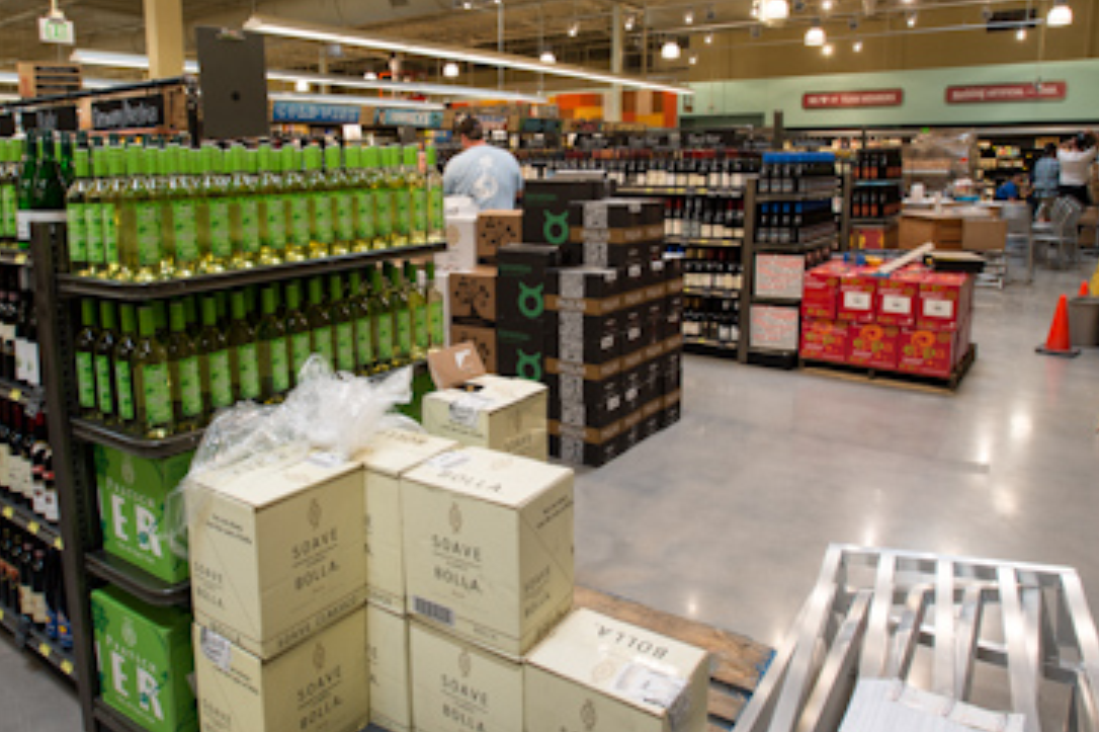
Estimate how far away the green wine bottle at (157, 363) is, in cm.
217.0
